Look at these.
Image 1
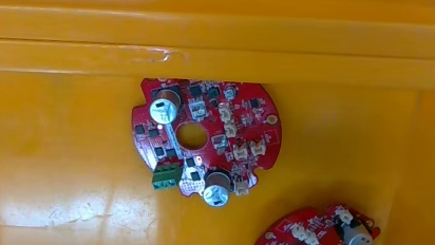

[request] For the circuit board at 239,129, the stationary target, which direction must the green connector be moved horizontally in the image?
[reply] Right.
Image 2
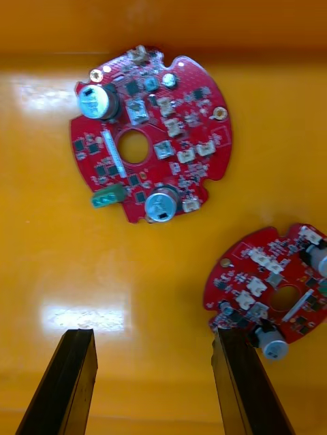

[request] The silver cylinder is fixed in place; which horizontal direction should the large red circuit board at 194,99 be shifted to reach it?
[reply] Left.
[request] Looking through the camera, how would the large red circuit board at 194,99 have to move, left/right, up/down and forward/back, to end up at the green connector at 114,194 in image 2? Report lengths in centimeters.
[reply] Left 4.3 cm / down 4.8 cm / forward 1.1 cm.
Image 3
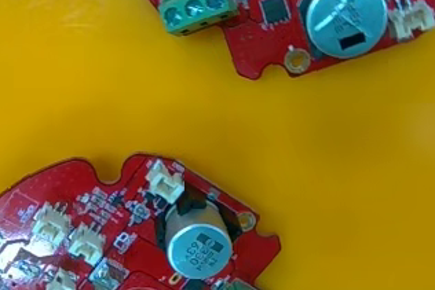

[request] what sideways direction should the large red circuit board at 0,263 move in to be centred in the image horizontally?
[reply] Right.
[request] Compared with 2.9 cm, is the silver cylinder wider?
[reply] No.
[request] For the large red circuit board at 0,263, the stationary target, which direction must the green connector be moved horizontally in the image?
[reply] Left.
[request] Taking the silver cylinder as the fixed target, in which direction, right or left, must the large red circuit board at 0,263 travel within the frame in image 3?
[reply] Right.
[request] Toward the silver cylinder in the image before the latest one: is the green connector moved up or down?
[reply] Up.
